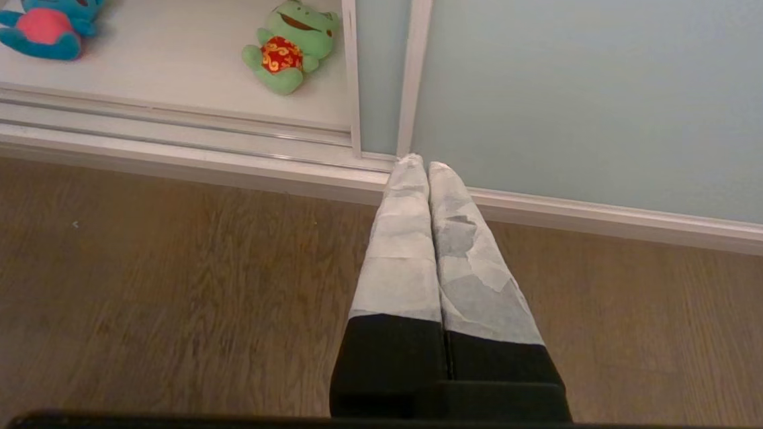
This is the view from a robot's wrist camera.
Say right or left: which way should the blue plush move to be centred horizontally in this photo?
Answer:
Right
From this view, does the frog appear narrower than 11 cm? Return a boolean.
Answer:
False
Using the blue plush as the anchor, say whether the frog is right or left of it in the image.
Answer:
Right
